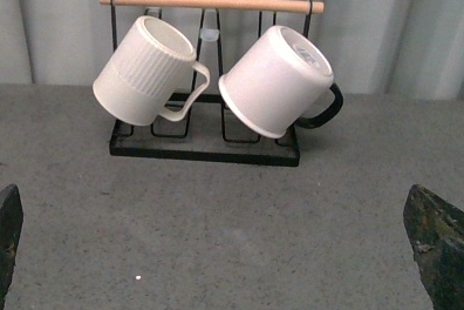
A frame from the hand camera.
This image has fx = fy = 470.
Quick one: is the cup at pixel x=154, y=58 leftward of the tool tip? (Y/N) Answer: Y.
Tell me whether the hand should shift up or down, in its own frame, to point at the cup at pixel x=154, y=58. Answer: Down.
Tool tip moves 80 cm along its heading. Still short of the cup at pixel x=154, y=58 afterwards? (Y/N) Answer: N.
